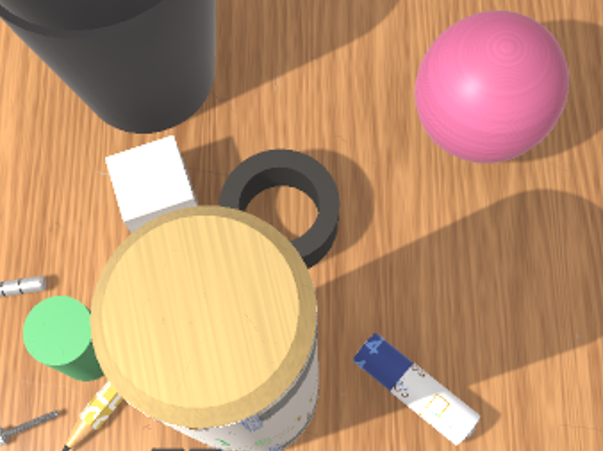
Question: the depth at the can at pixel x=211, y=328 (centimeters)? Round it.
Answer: Estimated at 17 cm.

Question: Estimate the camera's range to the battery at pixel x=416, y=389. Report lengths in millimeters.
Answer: The camera is 280 mm from the battery at pixel x=416, y=389.

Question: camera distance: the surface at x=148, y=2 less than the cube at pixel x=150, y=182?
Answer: No

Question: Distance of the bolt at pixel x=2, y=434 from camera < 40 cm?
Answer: Yes

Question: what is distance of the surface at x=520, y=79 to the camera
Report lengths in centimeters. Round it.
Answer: 28 cm, roughly.

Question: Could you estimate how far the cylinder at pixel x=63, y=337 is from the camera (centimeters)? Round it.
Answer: About 27 cm from the camera.

